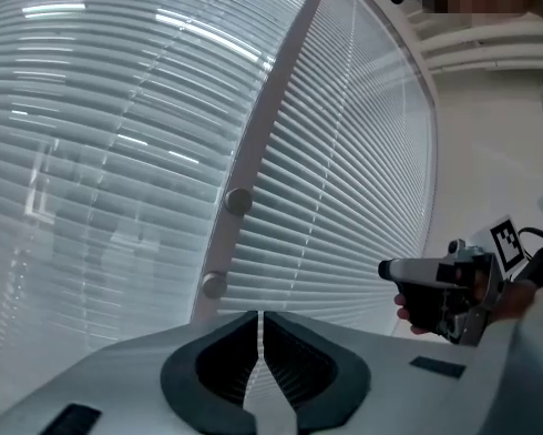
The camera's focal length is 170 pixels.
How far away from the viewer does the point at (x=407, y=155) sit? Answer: 56.2 cm
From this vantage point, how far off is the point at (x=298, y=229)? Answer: 30.4 cm
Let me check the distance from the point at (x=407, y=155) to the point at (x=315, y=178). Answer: 55.6 cm
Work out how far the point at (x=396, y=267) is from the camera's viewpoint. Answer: 17.0 cm
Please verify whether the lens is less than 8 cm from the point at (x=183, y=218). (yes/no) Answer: No
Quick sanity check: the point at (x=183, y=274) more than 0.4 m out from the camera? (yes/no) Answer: No
